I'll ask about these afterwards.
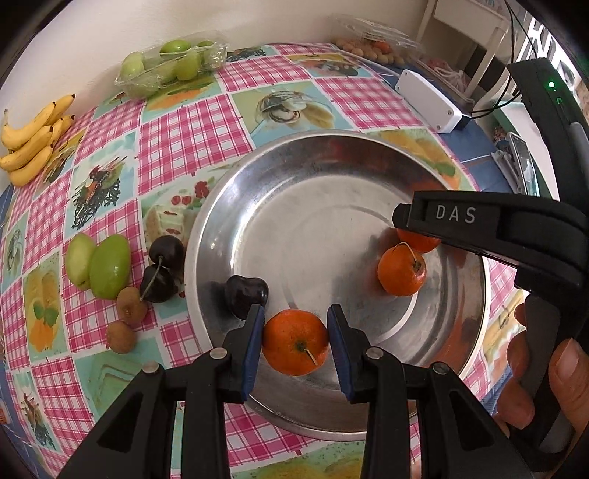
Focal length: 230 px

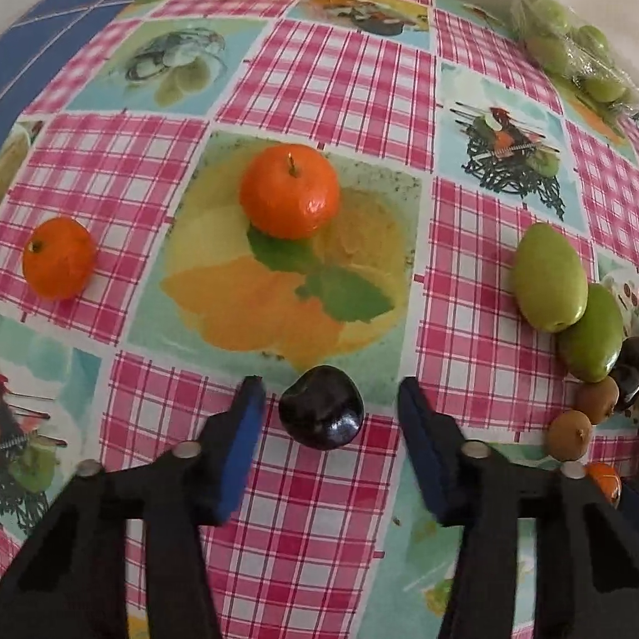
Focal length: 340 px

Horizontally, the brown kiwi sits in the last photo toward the right.
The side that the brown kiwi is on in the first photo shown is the left.
